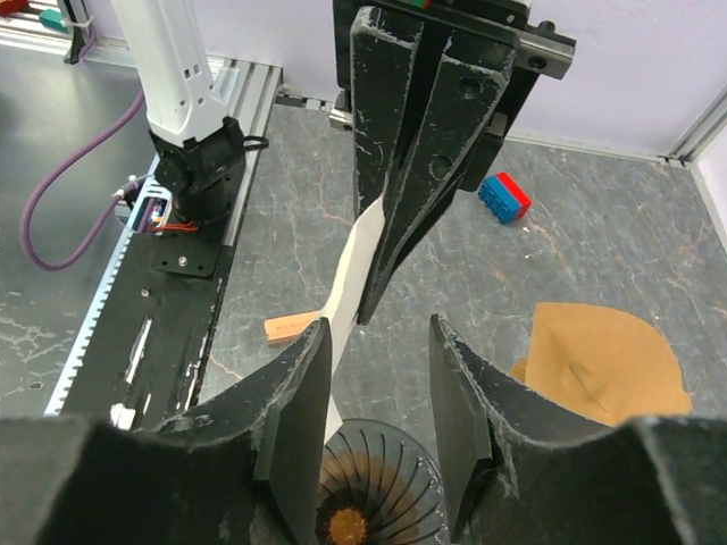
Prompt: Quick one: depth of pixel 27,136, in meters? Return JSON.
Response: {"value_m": 0.654}

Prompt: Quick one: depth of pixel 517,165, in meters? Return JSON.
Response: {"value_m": 0.750}

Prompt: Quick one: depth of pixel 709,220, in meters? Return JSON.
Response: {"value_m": 0.741}

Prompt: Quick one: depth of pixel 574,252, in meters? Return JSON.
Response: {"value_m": 0.669}

